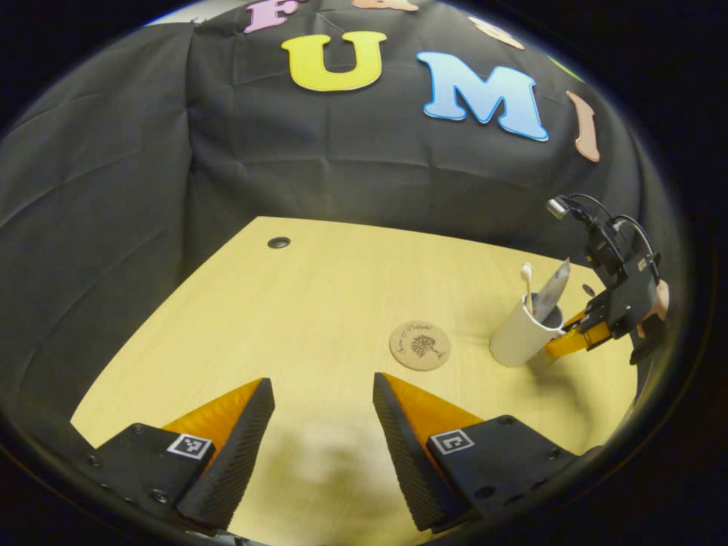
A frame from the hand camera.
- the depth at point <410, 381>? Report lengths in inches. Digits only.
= 12.3
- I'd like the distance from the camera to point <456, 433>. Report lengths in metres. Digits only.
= 0.071
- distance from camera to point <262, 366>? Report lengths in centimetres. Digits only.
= 29.8
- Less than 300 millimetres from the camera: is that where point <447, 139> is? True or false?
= False.
